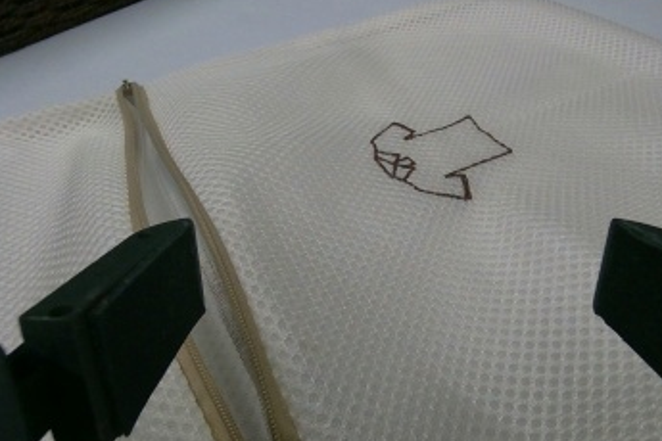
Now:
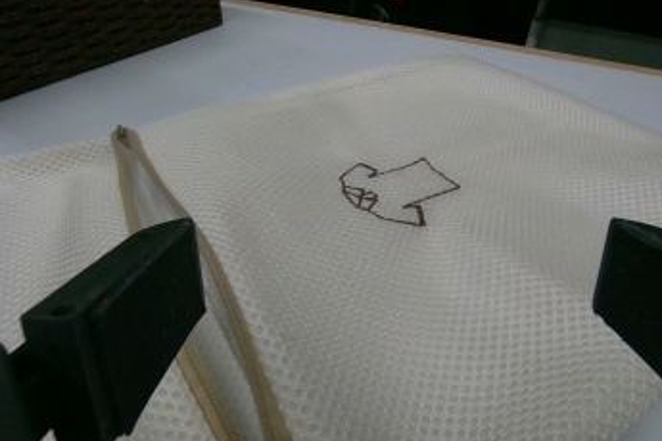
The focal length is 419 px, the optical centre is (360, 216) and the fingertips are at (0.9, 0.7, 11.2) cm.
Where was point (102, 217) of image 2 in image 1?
[105, 188]
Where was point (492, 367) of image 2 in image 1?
[540, 363]
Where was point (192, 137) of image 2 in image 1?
[204, 93]
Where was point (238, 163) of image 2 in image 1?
[254, 125]
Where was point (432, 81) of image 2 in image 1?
[479, 22]
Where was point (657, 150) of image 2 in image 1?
out of view
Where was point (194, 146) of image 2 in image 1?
[206, 105]
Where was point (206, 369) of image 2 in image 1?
[207, 366]
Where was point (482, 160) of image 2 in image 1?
[539, 118]
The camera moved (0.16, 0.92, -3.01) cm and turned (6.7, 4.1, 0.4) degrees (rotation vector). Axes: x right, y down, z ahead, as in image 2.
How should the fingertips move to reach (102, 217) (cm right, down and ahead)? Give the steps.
Same point in image 1: (105, 188)
Lens distortion: small
Corrected for the turn = (105, 188) rotated by (-6.7, -4.1, -0.4) degrees = (62, 239)
Shift in x = 62 - 102 = -40 px
Pixels from centre = 62 - 360 = -298 px
Depth = (focal length × move right - pixels from centre × move ahead) / shift = (419 × 0.16 - (-298) × (-3.01)) / (-40) = (67.04 - 896.98) / (-40) = -829.94 / (-40) = 20.7 cm
Right of the camera = (x - centre x) × depth / focal length = (102 - 360) × 20.7 / 419 = -12.7 cm
Down from the camera = (y - centre y) × depth / focal length = (217 - 216) × 20.7 / 419 = 0.0 cm
Offset = (right, down, depth) - fingertips = (-12.7, 0.0, 20.7) - (0.9, 0.7, 11.2) = (-13.6, -0.7, 9.5) cm
If I closed now, would that point be between the fingertips? no
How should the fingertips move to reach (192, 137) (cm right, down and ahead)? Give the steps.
Same point in image 1: (204, 93)
Lens distortion: small
Corrected for the turn = (204, 93) rotated by (-6.7, -4.1, -0.4) degrees = (173, 143)
Shift in x = 173 - 192 = -19 px
Pixels from centre = 173 - 360 = -187 px
Depth = (focal length × move right - pixels from centre × move ahead) / shift = (419 × 0.16 - (-187) × (-3.01)) / (-19) = (67.04 - 562.87) / (-19) = -495.83 / (-19) = 26.1 cm
Right of the camera = (x - centre x) × depth / focal length = (192 - 360) × 26.1 / 419 = -10.5 cm
Down from the camera = (y - centre y) × depth / focal length = (137 - 216) × 26.1 / 419 = -4.9 cm
Offset = (right, down, depth) - fingertips = (-10.5, -4.9, 26.1) - (0.9, 0.7, 11.2) = (-11.4, -5.6, 14.9) cm
If I closed now, would that point be between the fingertips? no
